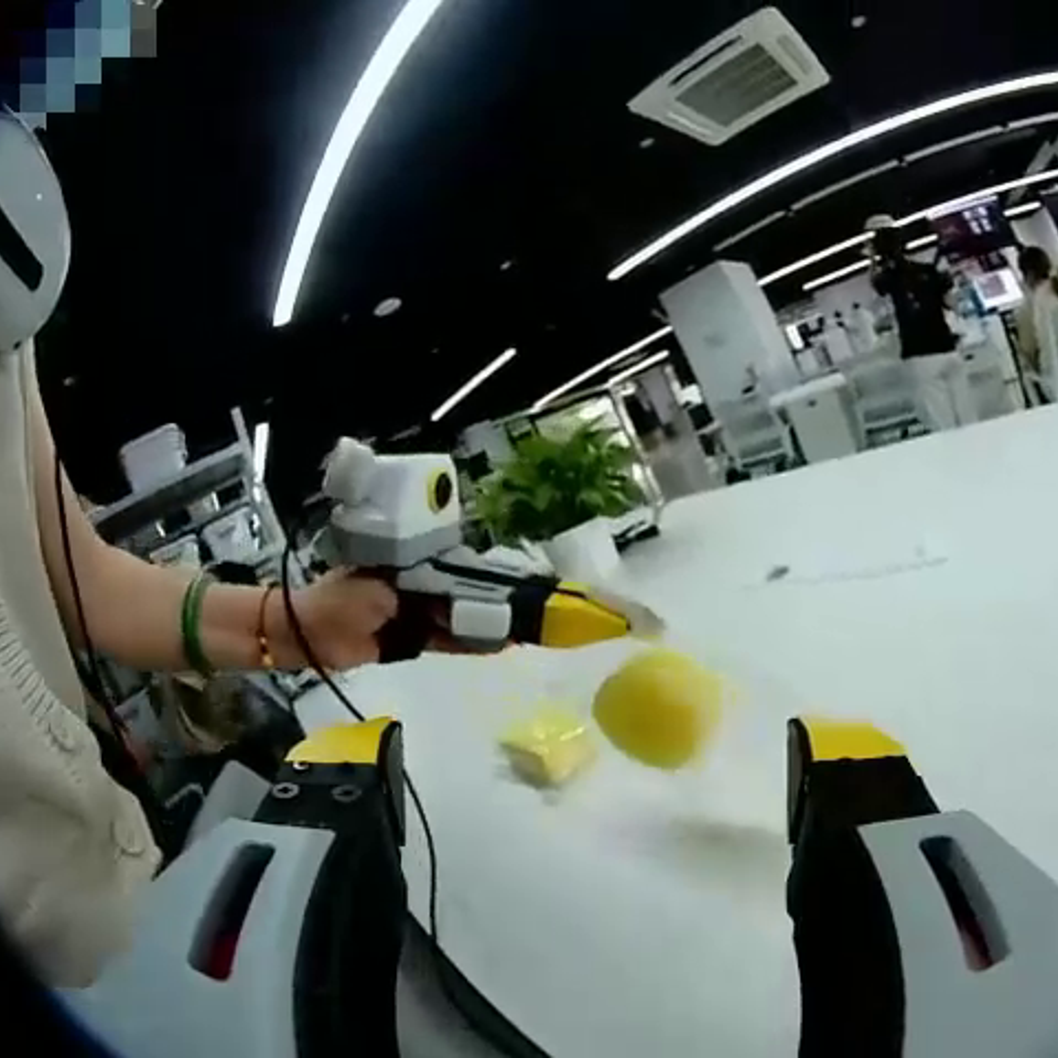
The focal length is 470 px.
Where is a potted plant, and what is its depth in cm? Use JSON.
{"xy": [558, 494], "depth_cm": 88.7}
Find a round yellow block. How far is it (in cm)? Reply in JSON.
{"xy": [662, 704], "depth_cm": 24.4}
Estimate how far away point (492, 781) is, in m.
0.43
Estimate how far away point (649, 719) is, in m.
0.25
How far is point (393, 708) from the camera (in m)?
0.74
